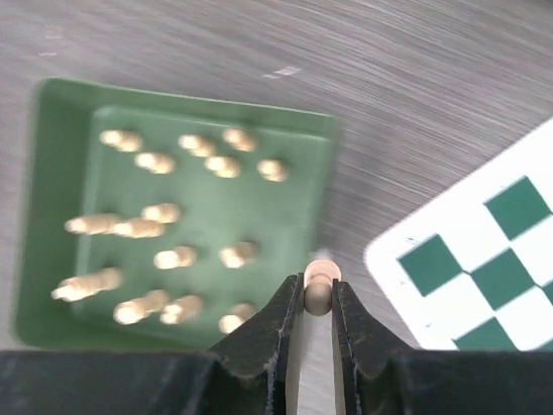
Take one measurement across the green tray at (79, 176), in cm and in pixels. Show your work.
Physical size ~ 19.7 cm
Edges: (24, 209), (313, 249)
Apparent size = sqrt((313 - 24)**2 + (249 - 209)**2) = 292 px
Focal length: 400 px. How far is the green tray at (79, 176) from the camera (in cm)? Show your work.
Distance from the camera = focal length * physical size / apparent size = 400 * 19.7 / 292 = 27.0 cm
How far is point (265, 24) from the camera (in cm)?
29.1
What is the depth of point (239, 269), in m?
0.304
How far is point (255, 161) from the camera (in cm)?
29.7
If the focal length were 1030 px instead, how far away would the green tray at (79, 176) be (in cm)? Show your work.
Distance from the camera = focal length * physical size / apparent size = 1030 * 19.7 / 292 = 69.5 cm
